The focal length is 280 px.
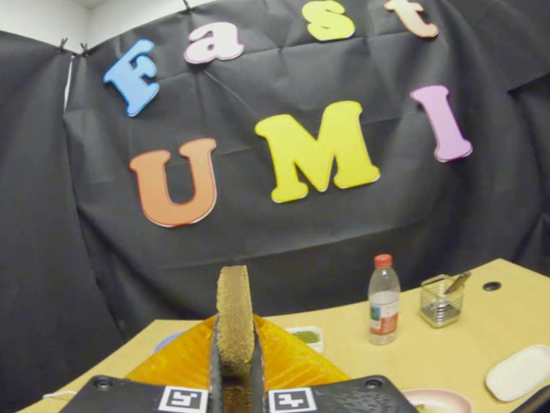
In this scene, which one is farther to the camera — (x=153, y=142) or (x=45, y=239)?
(x=153, y=142)

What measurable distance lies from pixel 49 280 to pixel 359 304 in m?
0.96

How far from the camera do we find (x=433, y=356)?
1.233ft

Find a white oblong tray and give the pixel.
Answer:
[523, 373]

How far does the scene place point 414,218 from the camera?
831 mm

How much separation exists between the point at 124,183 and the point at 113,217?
14.2cm

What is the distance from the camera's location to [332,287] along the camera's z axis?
0.85m

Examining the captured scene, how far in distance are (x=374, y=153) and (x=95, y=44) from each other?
4.674 feet

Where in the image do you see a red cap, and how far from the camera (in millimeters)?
(383,262), 478 millimeters

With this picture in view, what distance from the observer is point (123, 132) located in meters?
0.86

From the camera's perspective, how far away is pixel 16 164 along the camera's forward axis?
570 millimetres

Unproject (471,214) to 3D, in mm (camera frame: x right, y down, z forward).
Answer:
(727, 46, 818)

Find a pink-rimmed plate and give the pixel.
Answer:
[448,409]

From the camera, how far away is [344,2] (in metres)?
0.81

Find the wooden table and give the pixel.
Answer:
[504,324]

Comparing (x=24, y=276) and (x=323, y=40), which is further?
(x=323, y=40)

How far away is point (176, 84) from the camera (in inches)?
33.84

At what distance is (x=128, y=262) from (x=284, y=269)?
1.731 ft

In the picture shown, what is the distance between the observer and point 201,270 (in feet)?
2.81

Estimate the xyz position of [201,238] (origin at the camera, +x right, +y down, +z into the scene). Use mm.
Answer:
(-234, 120, 860)
